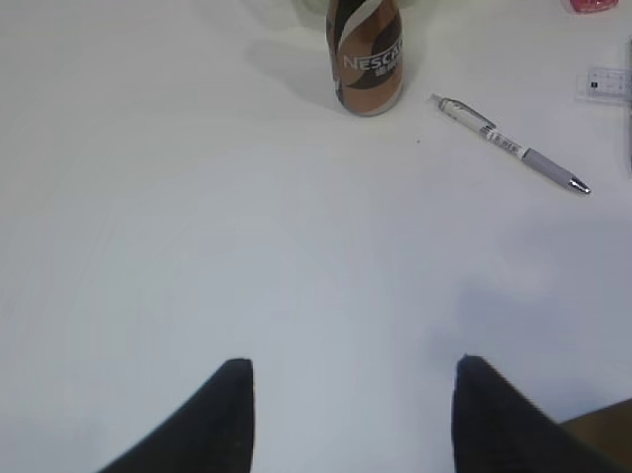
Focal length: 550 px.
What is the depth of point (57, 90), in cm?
51.6
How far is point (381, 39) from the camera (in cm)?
39.6
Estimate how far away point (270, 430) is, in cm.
36.0
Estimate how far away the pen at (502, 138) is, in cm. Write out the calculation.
Actual size ≈ 14.9 cm
Opposite edges: (433, 95), (589, 194)
Size in pixels = √((589 - 433)² + (194 - 95)²) = 185 px
Depth = focal length × actual size / size in pixels = 550 × 14.9 / 185 = 44.3 cm
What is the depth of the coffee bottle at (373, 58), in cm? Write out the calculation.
Actual size ≈ 5.5 cm
Opposite edges: (330, 58), (402, 58)
Size in pixels = 402 - 330 = 72 px
Depth = focal length × actual size / size in pixels = 550 × 5.5 / 72 = 42.0 cm
